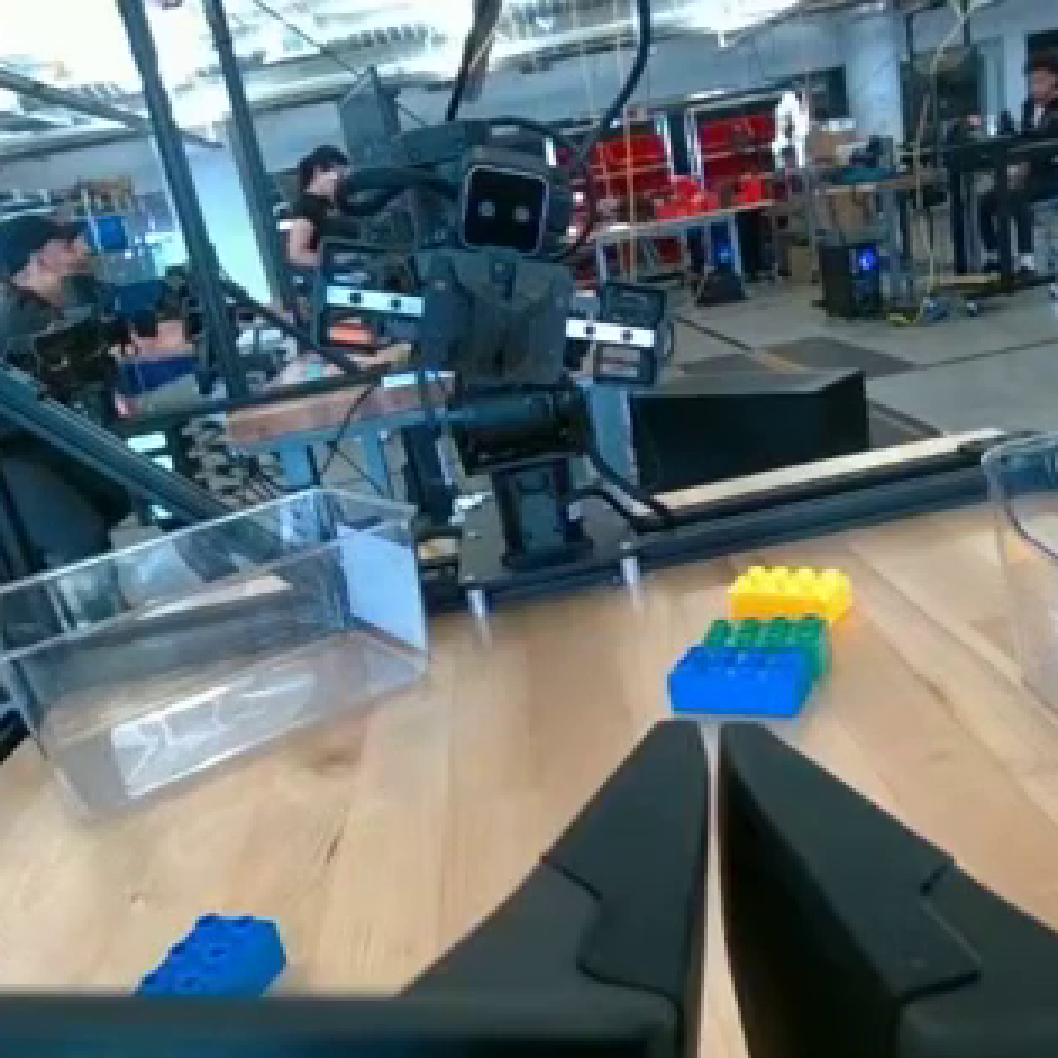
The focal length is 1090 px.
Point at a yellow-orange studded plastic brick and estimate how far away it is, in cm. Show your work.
Pixel: (773, 591)
Opposite edges: (729, 592), (850, 596)
Size in the image = sqrt((850 - 729)^2 + (596 - 592)^2) = 121 px
Actual size ≈ 6.9 cm
Depth = focal length * actual size / size in the image = 1090 * 6.9 / 121 = 62.2 cm
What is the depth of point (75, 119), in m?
4.184
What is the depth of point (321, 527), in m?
0.737
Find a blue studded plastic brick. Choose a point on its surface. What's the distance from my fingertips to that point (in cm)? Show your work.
Where the fingertips would meet: pixel (704, 785), depth ≈ 10.9 cm
Blue studded plastic brick: pixel (224, 961), depth ≈ 38.6 cm
Forward = object depth - fingertip depth = 38.6 - 10.9 = 27.7 cm
Right of the fingertips ≈ -14.4 cm
Down from the fingertips ≈ 11.0 cm
Total distance = sqrt(forward^2 + right^2 + down^2) = sqrt(27.7^2 + (-14.4)^2 + 11.0^2) = 33.1 cm
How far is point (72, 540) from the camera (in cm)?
75.9
